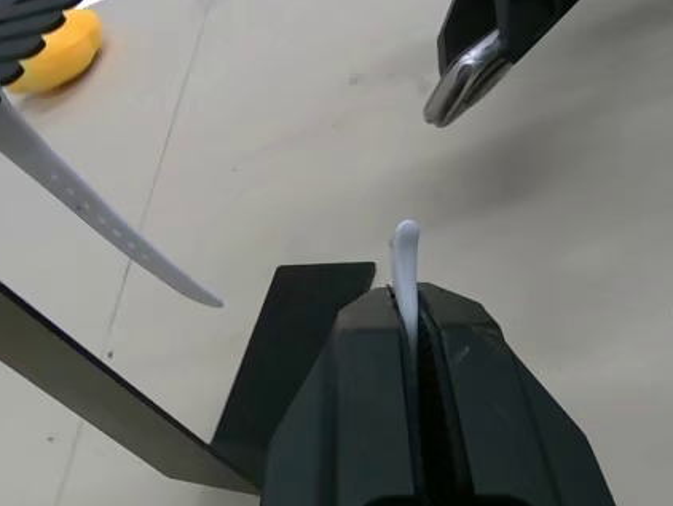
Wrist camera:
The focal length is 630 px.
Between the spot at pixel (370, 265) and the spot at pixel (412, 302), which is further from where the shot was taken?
spot at pixel (370, 265)
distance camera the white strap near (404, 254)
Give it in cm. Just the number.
9.2
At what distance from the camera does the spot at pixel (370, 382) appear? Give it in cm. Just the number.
6.8
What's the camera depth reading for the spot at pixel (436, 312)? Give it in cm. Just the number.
7.9
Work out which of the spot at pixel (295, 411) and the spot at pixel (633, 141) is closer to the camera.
spot at pixel (295, 411)
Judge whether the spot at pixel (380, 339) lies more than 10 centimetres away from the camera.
nope
